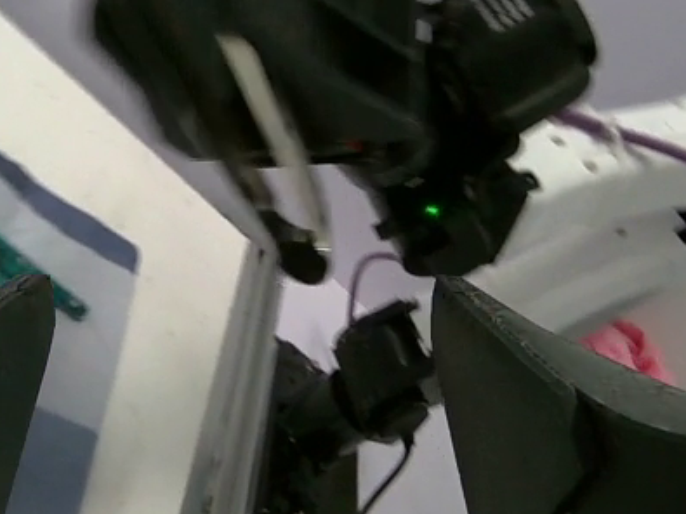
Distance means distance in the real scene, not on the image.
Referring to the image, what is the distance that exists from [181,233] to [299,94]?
1.591ft

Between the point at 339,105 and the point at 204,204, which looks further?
the point at 204,204

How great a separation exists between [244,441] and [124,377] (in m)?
0.11

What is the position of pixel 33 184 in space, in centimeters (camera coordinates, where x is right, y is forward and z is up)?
(-23.8, 49.9, 5.5)

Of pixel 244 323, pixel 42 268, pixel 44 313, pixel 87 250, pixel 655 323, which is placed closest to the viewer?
pixel 44 313

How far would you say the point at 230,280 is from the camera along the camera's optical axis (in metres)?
0.66

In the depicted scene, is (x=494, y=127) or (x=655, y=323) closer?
(x=494, y=127)

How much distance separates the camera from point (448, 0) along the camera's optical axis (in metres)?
0.29

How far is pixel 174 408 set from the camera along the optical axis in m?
0.49

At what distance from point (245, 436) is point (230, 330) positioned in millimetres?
109

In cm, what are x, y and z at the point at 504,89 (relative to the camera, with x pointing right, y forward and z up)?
(6.7, 29.3, 7.1)

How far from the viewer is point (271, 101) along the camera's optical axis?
17.6cm

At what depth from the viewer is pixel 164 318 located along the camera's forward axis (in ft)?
1.77

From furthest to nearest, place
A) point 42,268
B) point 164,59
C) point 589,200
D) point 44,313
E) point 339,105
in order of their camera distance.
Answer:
point 42,268
point 589,200
point 339,105
point 164,59
point 44,313

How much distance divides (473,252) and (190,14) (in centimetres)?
22.4

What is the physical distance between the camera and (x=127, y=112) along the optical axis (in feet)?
2.39

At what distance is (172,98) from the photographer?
17.2 cm

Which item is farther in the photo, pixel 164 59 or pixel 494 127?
pixel 494 127

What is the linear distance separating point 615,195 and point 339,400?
10.08 inches

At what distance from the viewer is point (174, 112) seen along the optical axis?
178mm

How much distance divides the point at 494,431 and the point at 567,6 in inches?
8.83

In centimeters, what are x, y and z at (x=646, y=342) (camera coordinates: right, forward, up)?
(38.4, 92.5, -10.8)

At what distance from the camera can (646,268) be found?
1.615 feet
